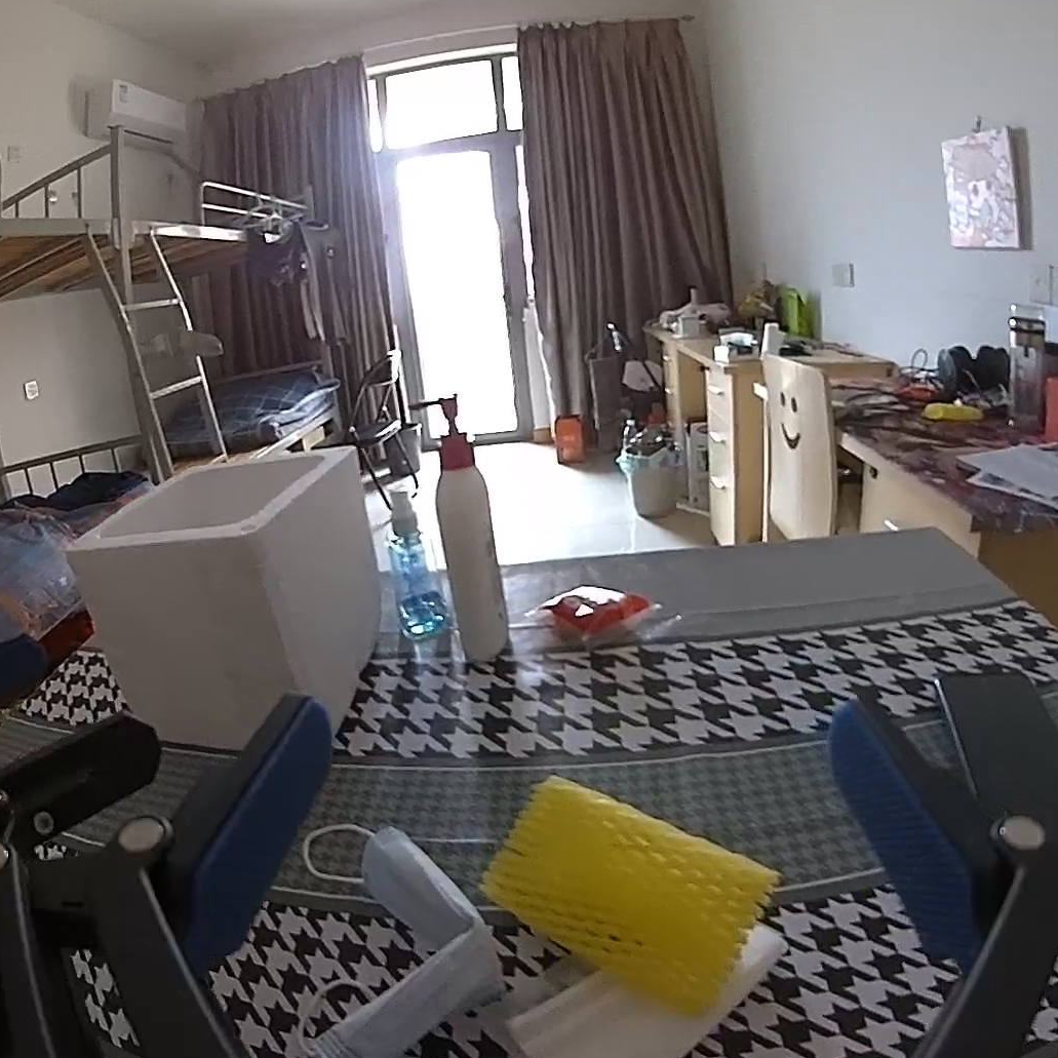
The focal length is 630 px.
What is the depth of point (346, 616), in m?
0.432
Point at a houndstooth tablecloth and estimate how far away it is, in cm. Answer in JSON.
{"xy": [733, 688], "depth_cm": 41.1}
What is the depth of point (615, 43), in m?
3.058
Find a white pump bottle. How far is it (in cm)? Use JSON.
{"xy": [473, 559], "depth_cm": 44.1}
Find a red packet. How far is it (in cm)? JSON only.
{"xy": [594, 613], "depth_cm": 47.9}
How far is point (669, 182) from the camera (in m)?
3.404
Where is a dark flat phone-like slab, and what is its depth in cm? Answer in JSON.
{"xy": [1005, 749], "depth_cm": 29.2}
